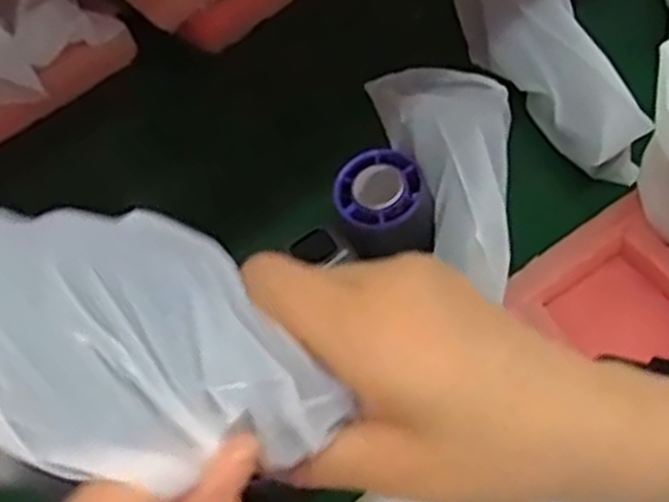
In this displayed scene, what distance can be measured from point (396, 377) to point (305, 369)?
0.081 ft

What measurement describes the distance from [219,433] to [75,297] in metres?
0.043

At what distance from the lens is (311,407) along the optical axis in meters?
0.234

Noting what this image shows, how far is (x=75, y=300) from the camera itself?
0.636ft

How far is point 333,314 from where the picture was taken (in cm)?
23.6

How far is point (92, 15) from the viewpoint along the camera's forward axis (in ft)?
2.063

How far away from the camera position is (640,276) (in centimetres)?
48.1

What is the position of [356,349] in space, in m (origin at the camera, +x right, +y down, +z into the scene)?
(0.007, 0.027, 0.236)

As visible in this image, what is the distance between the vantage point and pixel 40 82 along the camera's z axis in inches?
24.24

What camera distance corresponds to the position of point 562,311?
471 millimetres

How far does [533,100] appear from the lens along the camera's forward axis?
1.863 feet

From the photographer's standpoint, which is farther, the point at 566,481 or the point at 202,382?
the point at 566,481

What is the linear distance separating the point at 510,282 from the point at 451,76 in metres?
0.157

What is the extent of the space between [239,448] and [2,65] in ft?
1.519

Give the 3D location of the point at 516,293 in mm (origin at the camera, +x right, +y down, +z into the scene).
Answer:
(101, 23, 466)

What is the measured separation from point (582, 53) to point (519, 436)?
1.155 feet

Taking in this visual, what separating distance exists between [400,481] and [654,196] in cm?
30.2

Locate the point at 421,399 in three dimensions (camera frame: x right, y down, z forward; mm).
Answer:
(25, 41, 235)

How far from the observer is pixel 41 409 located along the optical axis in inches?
7.33
